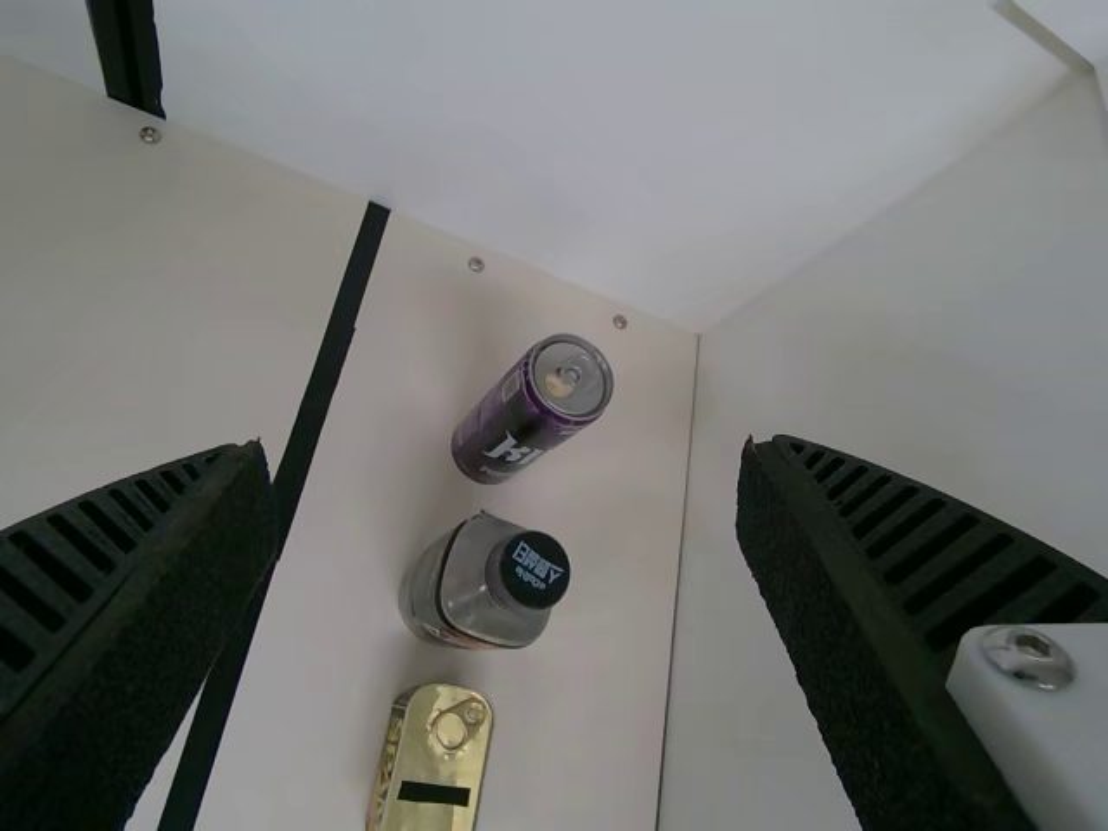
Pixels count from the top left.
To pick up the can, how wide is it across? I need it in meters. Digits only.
0.054
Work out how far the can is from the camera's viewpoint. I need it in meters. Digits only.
0.392
